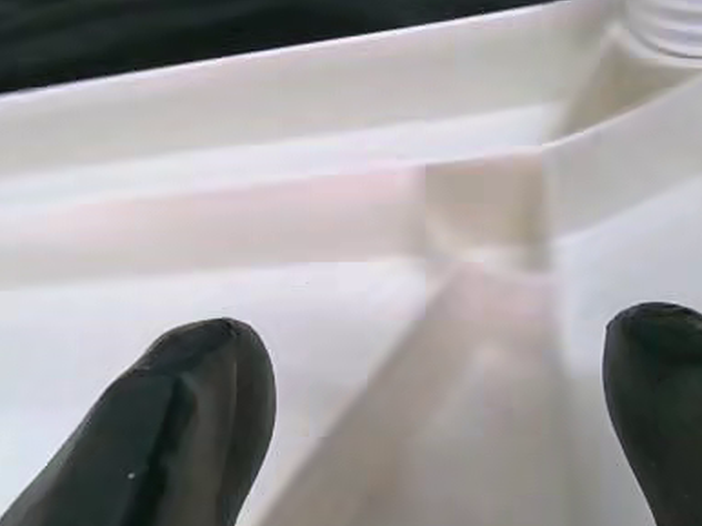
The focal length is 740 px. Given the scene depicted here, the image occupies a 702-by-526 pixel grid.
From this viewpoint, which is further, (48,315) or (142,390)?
(48,315)

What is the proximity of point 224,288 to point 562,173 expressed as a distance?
0.08 m

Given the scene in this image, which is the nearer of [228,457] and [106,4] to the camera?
[228,457]

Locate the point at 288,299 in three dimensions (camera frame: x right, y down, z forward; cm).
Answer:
(-1.4, 0.8, 16.8)

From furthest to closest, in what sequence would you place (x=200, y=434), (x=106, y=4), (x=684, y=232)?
1. (x=106, y=4)
2. (x=684, y=232)
3. (x=200, y=434)

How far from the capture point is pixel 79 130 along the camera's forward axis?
0.668 ft

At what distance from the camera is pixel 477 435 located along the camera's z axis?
5.49 inches

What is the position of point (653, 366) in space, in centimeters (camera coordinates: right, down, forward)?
(3.5, 1.2, 8.4)

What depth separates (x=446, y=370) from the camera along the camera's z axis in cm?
15.0

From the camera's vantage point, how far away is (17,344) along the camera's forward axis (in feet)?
0.61

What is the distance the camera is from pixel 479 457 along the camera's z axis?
136 mm

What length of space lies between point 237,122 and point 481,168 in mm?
69

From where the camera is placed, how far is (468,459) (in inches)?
5.38

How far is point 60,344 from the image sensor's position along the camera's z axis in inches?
7.18

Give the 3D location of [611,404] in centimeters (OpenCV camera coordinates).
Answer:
(3.5, 1.9, 9.8)

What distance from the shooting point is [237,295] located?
0.17 meters

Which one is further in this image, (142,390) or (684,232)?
(684,232)

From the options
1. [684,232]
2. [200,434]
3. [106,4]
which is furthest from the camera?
[106,4]

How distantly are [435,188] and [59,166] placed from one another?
0.11m

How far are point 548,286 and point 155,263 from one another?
95 millimetres

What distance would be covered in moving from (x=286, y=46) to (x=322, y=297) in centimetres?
9.1

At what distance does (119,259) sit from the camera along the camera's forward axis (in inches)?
7.46

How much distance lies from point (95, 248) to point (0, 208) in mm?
35
